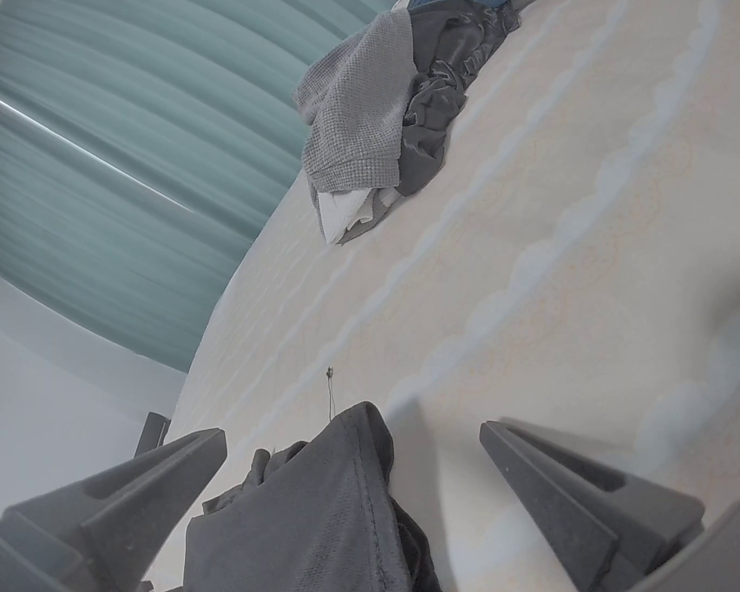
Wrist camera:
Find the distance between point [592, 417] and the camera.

71 mm

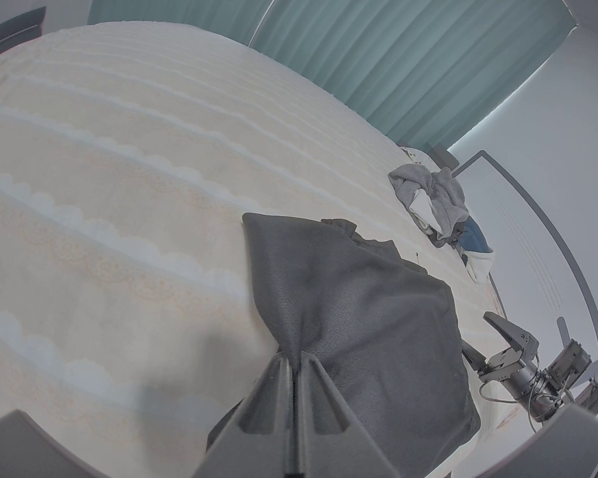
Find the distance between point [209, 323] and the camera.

101 mm

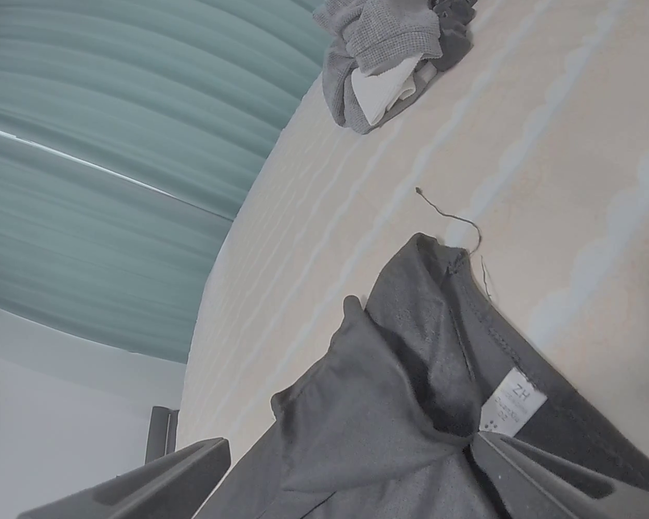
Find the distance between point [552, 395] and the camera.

74 mm

